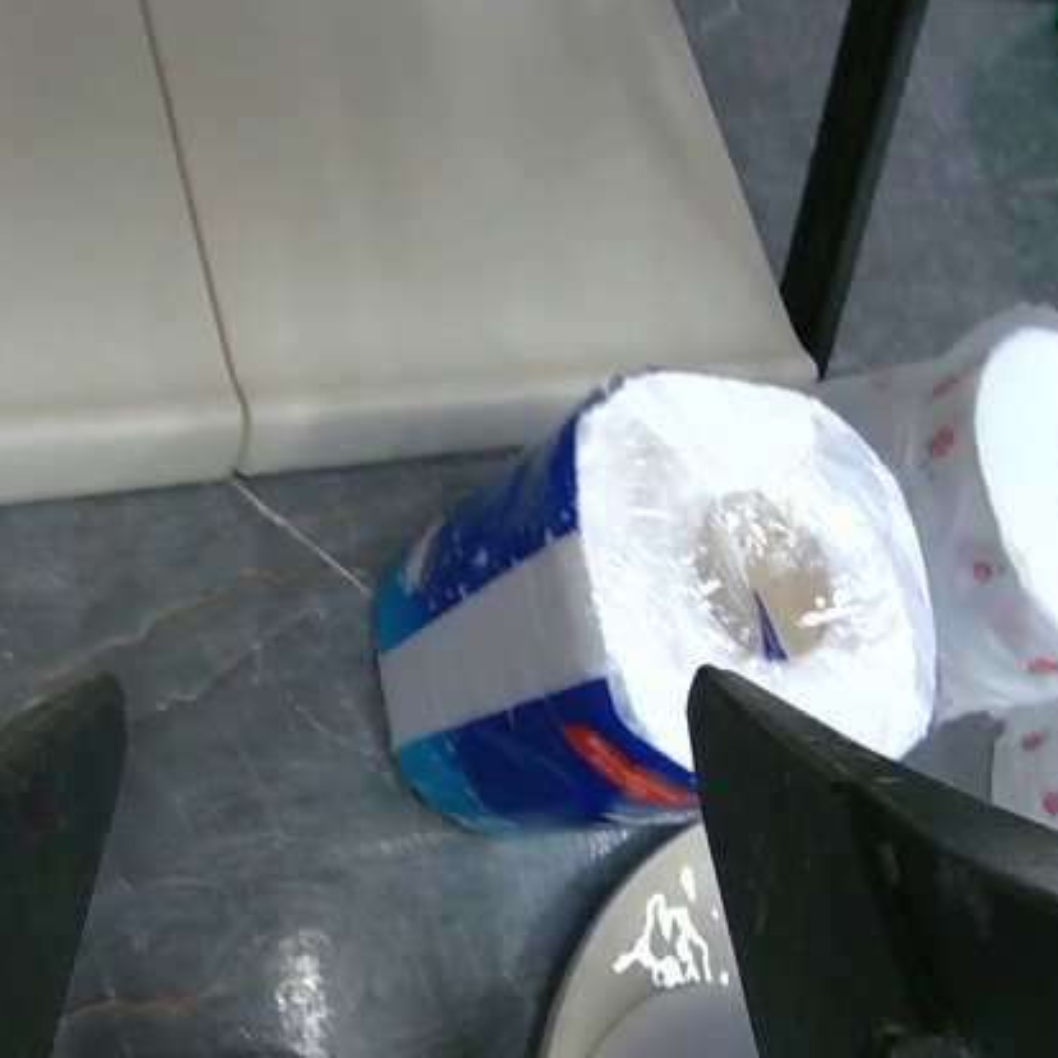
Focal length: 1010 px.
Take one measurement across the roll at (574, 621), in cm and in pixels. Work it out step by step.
Actual span ~ 14.6 cm
Endpoints: (381, 679), (911, 523)
Span in the image = sqrt((911 - 381)**2 + (679 - 523)**2) = 552 px
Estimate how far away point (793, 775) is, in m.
0.109
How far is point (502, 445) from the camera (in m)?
0.340
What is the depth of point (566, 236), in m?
0.353
